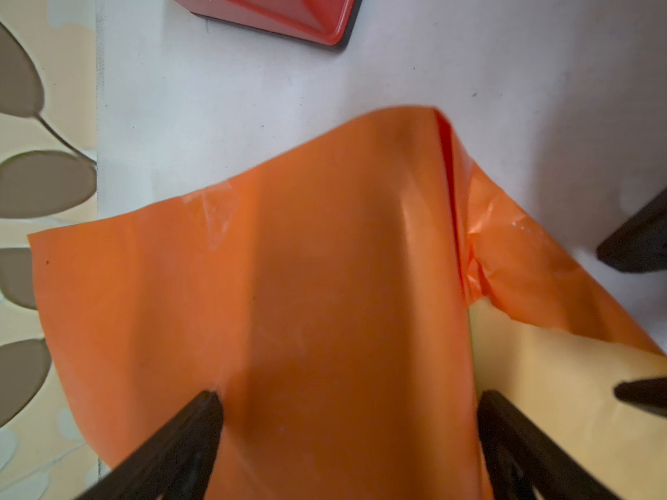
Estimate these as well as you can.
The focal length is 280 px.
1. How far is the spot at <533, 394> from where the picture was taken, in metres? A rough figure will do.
0.11 metres.
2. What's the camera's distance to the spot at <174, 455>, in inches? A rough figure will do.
3 inches.
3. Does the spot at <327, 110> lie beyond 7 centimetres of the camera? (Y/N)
Y.
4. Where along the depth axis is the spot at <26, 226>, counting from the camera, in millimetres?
349 millimetres.
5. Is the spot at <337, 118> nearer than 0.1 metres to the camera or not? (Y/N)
N.
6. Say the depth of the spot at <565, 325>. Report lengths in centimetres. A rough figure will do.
10 centimetres.
